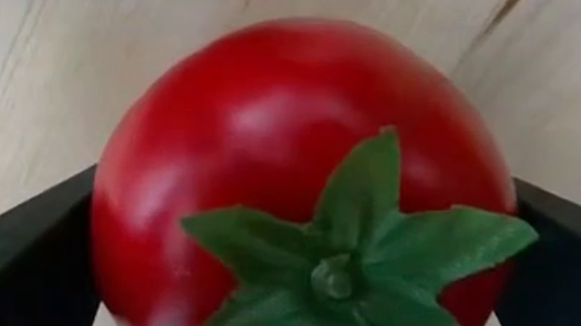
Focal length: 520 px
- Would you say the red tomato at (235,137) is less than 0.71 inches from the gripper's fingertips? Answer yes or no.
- no
